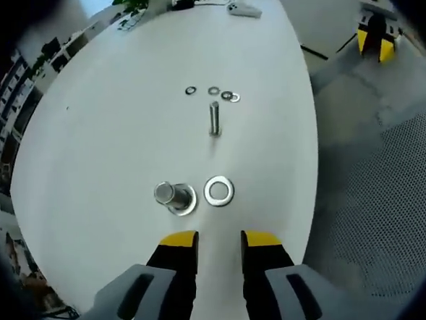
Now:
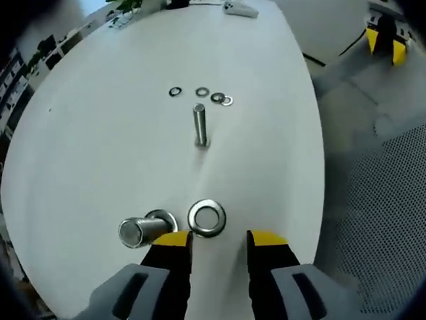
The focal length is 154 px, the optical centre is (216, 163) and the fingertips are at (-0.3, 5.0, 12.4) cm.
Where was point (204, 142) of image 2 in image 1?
[216, 131]
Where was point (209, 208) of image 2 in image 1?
[220, 183]
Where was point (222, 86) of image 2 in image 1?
[229, 85]
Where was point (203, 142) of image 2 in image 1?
[216, 131]
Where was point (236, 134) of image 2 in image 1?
[242, 125]
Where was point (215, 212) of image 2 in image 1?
[226, 186]
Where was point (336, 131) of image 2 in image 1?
[332, 123]
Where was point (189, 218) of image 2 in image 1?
[205, 191]
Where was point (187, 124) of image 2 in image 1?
[202, 118]
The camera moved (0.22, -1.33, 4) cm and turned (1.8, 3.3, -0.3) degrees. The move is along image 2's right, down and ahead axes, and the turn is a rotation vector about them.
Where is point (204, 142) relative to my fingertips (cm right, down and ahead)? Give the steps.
Match in image 1: (216, 131)
Lens distortion: small
Corrected for the turn = (216, 131) rotated by (-1.8, -3.3, 0.3) degrees = (207, 136)
Disparity in y = 136 - 142 = -6 px, too small to triangulate
Depth ≈ 16.3 cm
Right of the camera = (x - centre x) × depth / focal length = (204 - 216) × 16.3 / 154 = -1.3 cm
Down from the camera = (y - centre y) × depth / focal length = (142 - 163) × 16.3 / 154 = -2.2 cm
Offset = (right, down, depth) - fingertips = (-1.3, -2.2, 16.3) - (-0.3, 5.0, 12.4) = (-1.0, -7.2, 3.9) cm
Between the fingers? no
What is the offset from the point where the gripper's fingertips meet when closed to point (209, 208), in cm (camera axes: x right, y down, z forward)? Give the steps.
Match in image 1: (220, 183)
Lens distortion: small
Corrected for the turn = (220, 183) rotated by (-1.8, -3.3, 0.3) degrees = (211, 188)
Disparity in y = 188 - 208 = -20 px
Pixels from centre = 188 - 163 = 25 px
Depth = (focal length × move down - pixels from centre × move ahead) / disparity = (154 × (-1.33) - 25 × 4) / (-20) = (-204.82 - 100) / (-20) = -304.82 / (-20) = 15.2 cm
Right of the camera = (x - centre x) × depth / focal length = (209 - 216) × 15.2 / 154 = -0.7 cm
Down from the camera = (y - centre y) × depth / focal length = (208 - 163) × 15.2 / 154 = 4.4 cm
Offset = (right, down, depth) - fingertips = (-0.7, 4.4, 15.2) - (-0.3, 5.0, 12.4) = (-0.4, -0.6, 2.8) cm
Between the fingers? no
